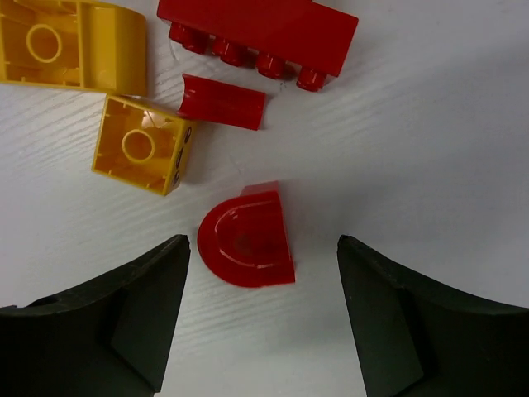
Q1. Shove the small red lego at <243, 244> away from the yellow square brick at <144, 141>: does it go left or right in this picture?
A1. right

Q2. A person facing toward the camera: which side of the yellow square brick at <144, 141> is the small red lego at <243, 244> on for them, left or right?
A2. left

